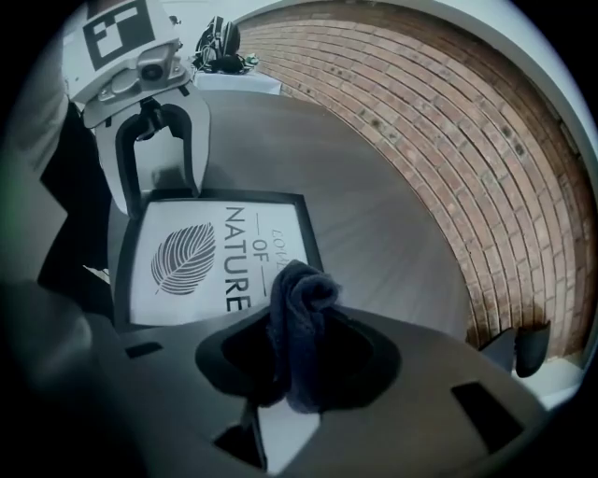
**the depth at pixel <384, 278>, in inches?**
7.6 inches

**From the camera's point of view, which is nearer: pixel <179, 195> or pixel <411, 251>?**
pixel <179, 195>

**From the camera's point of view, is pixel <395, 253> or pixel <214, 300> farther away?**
pixel <395, 253>

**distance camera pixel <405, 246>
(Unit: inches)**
10.0 inches

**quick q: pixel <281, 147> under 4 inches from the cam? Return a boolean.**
false

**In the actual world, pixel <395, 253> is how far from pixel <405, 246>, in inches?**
1.9 inches

